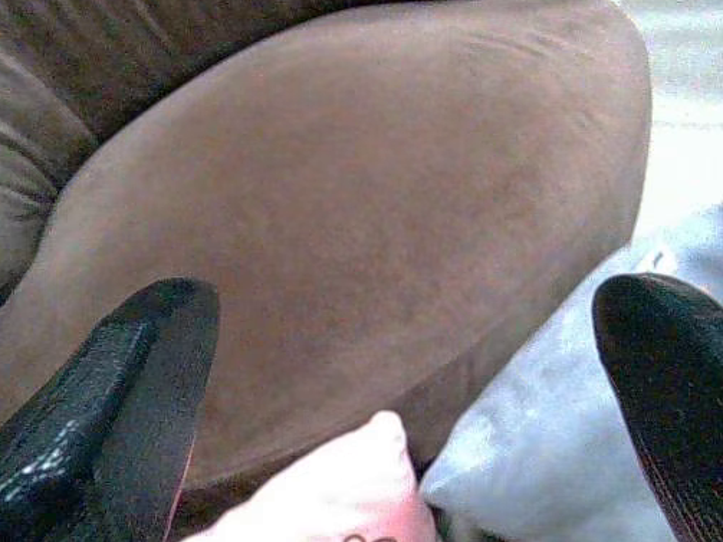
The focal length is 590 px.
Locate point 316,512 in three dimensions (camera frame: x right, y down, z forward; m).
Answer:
(-0.027, 0.144, 0.358)

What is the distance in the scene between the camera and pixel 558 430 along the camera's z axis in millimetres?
336

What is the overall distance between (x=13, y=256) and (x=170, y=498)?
57.2cm

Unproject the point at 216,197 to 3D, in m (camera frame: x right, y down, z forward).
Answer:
(-0.123, -0.062, 0.499)

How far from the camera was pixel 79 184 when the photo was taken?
0.64 meters

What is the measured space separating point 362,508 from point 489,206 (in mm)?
224

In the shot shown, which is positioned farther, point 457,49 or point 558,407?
point 457,49

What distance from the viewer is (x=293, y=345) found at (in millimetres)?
406

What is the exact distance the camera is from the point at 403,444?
37.2cm

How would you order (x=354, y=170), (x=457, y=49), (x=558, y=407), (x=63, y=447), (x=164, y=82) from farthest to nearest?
(x=164, y=82), (x=457, y=49), (x=354, y=170), (x=558, y=407), (x=63, y=447)

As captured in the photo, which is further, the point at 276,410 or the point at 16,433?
the point at 276,410

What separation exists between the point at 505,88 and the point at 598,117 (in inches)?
3.15

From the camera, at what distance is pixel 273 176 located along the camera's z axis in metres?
0.49

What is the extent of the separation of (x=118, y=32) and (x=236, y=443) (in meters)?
0.50

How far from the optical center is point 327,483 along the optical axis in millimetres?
364

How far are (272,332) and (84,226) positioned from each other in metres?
0.27

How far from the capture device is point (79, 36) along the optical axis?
63.8 cm

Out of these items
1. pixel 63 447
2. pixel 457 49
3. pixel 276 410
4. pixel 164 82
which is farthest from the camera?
pixel 164 82

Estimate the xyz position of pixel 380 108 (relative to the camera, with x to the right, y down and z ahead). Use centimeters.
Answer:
(1.7, -14.4, 51.7)

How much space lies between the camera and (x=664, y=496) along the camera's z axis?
3.35 inches

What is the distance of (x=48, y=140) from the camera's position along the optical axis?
0.64m

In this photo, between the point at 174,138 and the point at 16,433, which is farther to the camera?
the point at 174,138

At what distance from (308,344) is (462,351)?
0.340 ft
